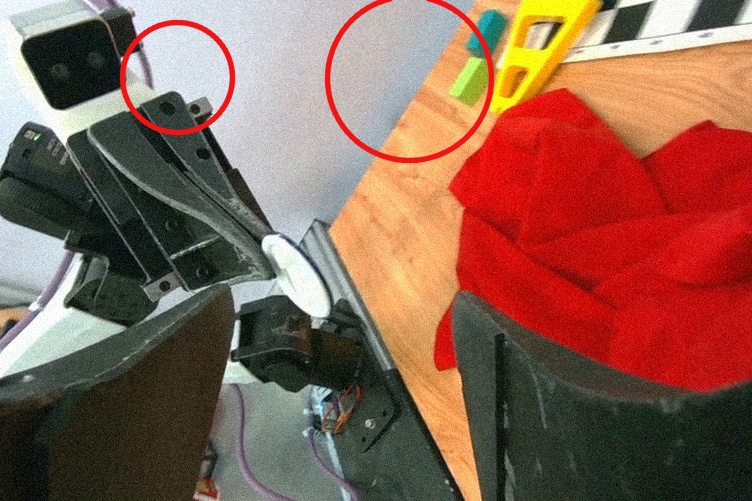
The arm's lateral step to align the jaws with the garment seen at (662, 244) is 19.6 centimeters to the right.
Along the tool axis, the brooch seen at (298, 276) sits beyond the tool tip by 2.6 centimeters.
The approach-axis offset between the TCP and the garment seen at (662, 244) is 10.1 centimeters.
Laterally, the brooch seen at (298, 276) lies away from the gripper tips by 1.9 centimeters to the left.
